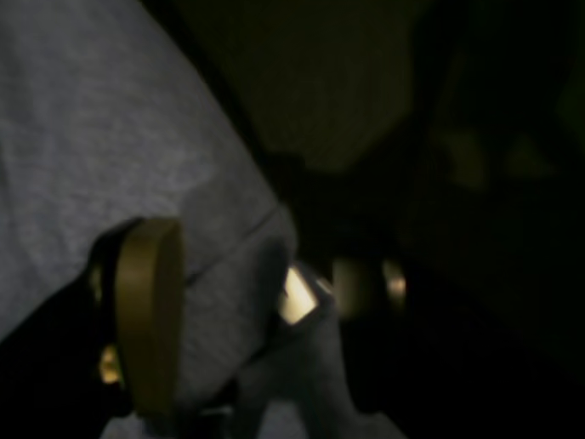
(1) How far from the camera would you say pixel (245, 78) is? Answer in m.
Solution: 0.160 m
(2) How far into the scene is pixel (473, 135), counting from the camera? Answer in m.
Solution: 0.148 m
(3) Find the distance between pixel (354, 108) and pixel (368, 21). Answer in m.
Solution: 0.027 m
(4) What's the depth of pixel (368, 21) in this frame? Answer in m.
Solution: 0.154 m
(5) distance from camera to pixel (555, 112)? Answer in m.
Solution: 0.145 m
